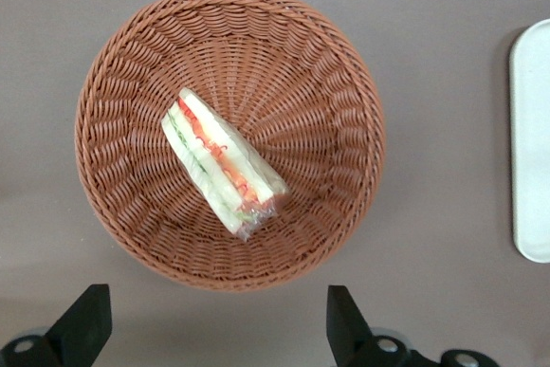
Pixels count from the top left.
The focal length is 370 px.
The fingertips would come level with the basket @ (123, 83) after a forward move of twenty-one centimetres.
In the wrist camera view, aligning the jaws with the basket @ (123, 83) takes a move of eleven centimetres left and ten centimetres up.
